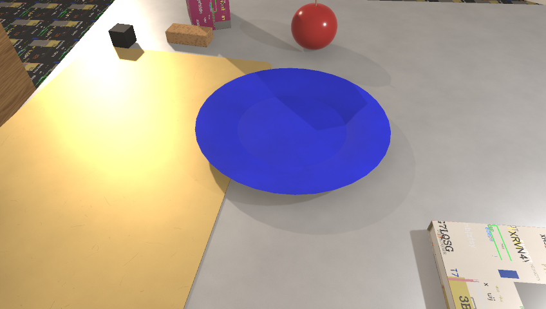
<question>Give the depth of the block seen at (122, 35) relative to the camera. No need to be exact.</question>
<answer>About 62cm from the camera.</answer>
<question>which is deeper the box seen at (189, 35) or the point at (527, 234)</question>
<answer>The box seen at (189, 35), I'd say.</answer>
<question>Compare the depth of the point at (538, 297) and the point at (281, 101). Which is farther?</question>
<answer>The point at (281, 101) is further away.</answer>
